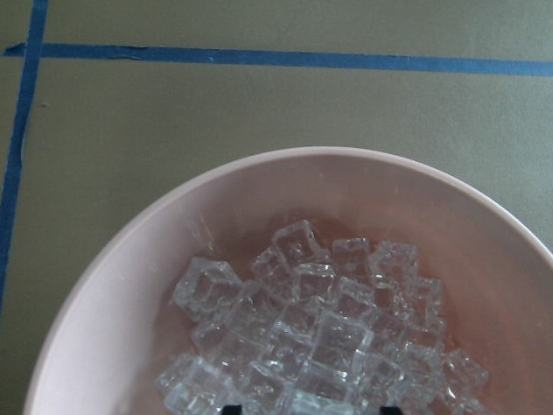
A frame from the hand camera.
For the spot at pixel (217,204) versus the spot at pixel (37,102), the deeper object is the spot at pixel (37,102).
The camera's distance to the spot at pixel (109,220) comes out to 24.1 centimeters.
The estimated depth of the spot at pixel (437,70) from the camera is 26.6 centimeters.
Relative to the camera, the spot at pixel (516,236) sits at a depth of 15.0 centimeters.
